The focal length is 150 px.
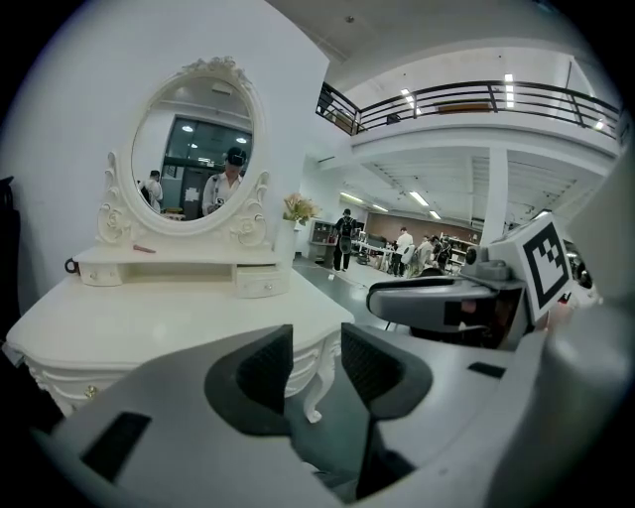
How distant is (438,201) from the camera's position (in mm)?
4139

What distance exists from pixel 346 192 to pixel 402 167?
1.820 meters

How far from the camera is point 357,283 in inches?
123.97

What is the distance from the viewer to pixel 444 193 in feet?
11.077

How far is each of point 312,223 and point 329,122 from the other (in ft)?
7.468

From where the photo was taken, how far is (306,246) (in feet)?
12.837

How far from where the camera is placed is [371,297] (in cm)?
11.9

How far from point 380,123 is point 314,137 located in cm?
164.9

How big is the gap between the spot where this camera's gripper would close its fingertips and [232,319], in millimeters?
321

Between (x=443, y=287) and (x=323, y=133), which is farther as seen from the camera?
(x=323, y=133)

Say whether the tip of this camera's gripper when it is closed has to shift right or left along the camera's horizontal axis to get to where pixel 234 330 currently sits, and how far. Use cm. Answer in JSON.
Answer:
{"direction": "left", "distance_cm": 19.6}

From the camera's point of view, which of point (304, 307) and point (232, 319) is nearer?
point (232, 319)

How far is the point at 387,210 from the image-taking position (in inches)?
191.70

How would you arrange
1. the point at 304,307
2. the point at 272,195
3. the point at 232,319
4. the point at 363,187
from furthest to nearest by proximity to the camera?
the point at 363,187 → the point at 272,195 → the point at 304,307 → the point at 232,319

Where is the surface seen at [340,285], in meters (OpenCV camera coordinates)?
(0.420, 0.570, 2.723)

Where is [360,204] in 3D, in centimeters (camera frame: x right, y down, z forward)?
(140.6, -164.6, 471.8)

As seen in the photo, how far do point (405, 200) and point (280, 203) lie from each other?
505.8 centimetres

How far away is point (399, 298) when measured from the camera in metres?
0.104

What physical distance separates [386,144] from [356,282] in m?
2.729

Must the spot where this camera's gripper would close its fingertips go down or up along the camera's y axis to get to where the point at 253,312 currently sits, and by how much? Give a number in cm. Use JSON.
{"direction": "down", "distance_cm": 10.2}

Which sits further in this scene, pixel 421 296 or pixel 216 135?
pixel 216 135

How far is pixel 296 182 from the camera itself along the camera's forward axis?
0.665 m

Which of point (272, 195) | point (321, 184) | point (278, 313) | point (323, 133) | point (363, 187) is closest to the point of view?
point (278, 313)

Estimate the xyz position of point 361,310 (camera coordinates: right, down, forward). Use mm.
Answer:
(609, 779, 1984)

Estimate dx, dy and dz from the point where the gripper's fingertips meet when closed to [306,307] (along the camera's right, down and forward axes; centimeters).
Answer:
(-4.5, 11.0, 33.8)

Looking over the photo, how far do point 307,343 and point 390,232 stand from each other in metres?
5.236

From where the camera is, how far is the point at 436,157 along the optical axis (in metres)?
1.702
